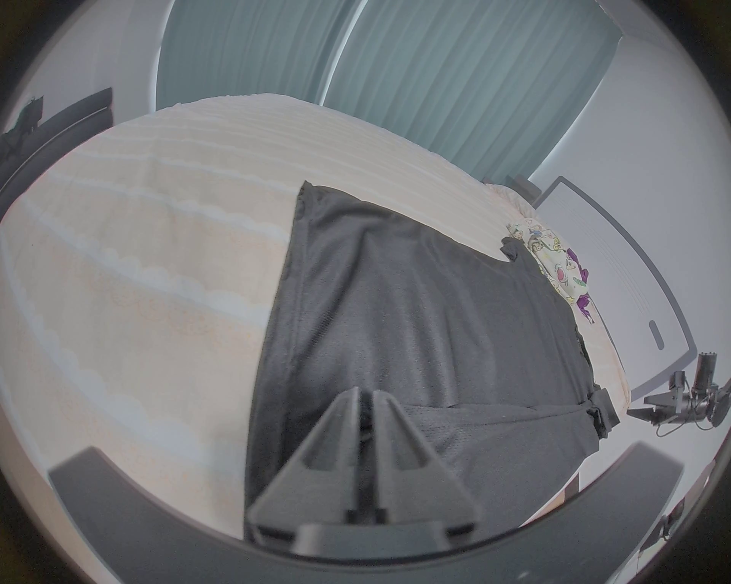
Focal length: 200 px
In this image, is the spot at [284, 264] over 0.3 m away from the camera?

no

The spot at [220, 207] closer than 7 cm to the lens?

no

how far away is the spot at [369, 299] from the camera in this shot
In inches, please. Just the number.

6

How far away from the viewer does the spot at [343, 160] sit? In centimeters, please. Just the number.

32

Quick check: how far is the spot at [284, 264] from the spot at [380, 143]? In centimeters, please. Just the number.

65

